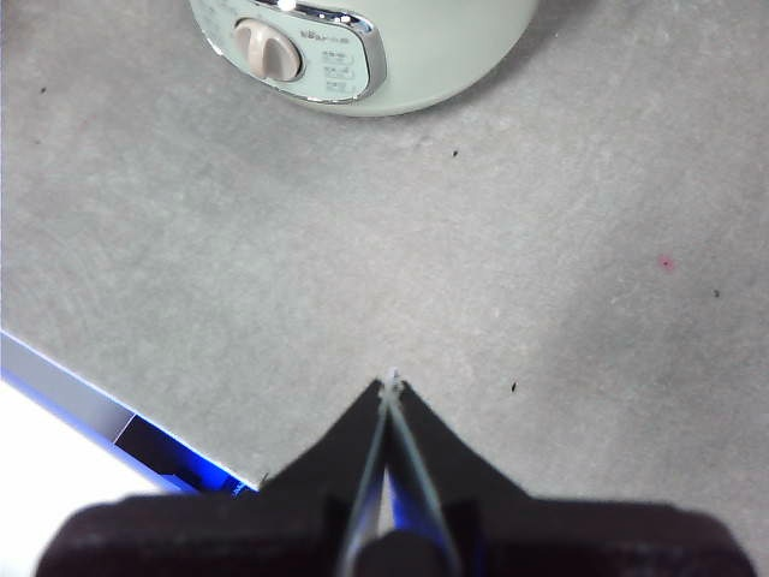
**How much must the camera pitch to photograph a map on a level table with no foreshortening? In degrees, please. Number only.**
14

